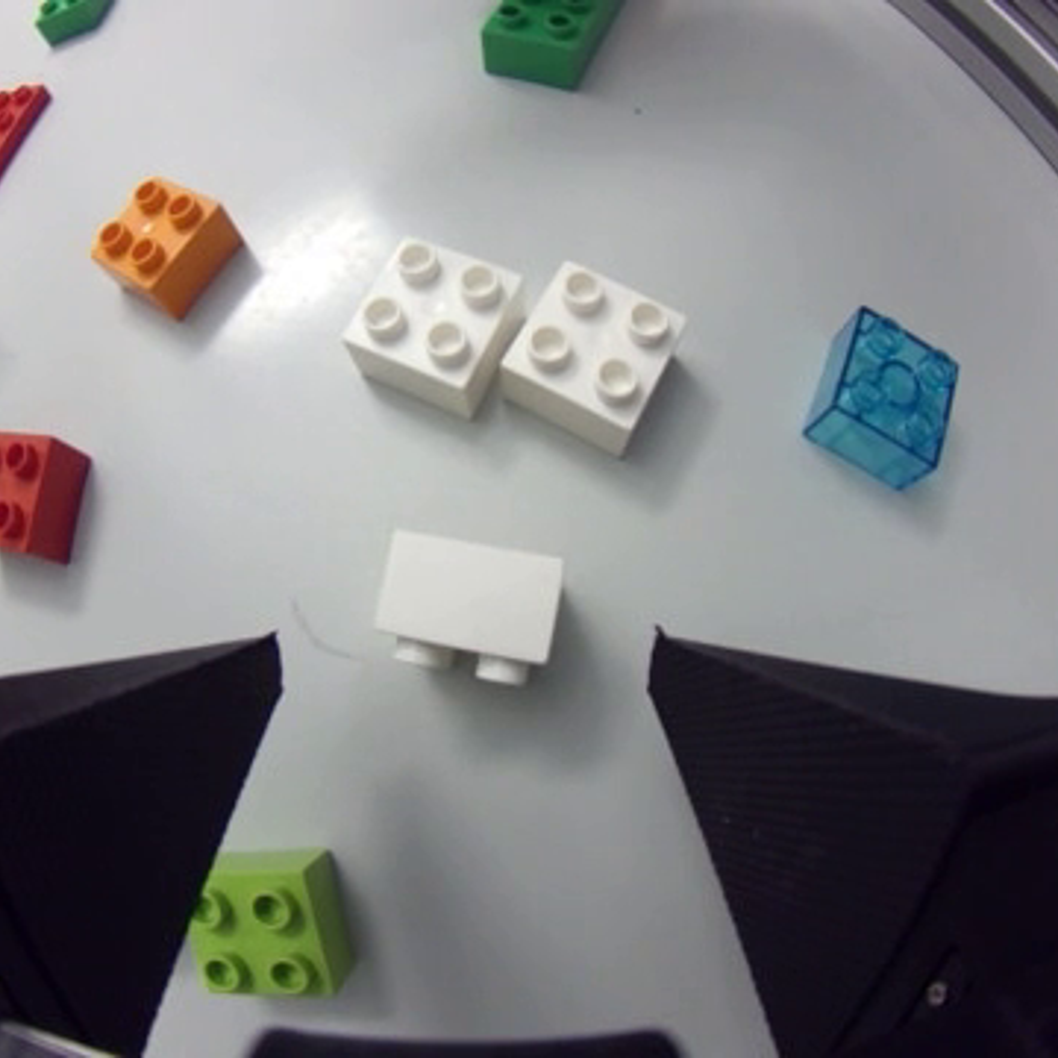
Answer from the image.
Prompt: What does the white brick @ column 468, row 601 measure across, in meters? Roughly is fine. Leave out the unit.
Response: 0.02

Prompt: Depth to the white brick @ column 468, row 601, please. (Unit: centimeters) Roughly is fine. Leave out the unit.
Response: 12

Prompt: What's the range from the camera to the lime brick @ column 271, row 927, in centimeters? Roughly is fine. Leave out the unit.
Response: 11

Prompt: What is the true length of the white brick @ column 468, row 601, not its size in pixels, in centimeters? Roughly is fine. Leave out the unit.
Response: 3

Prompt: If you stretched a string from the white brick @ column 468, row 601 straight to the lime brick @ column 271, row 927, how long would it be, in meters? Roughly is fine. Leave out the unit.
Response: 0.08

